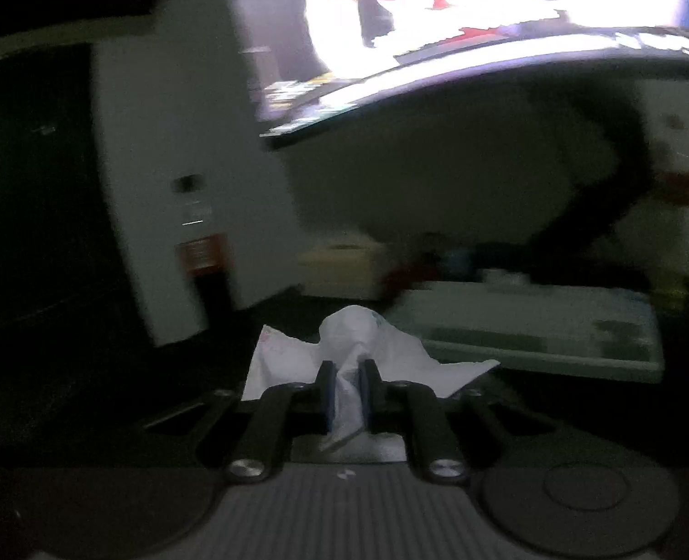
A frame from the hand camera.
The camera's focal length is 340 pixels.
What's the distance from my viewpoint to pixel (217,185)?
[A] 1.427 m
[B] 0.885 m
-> B
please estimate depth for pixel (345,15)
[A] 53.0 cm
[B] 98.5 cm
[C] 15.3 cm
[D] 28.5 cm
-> D
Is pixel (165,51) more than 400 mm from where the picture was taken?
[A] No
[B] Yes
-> B
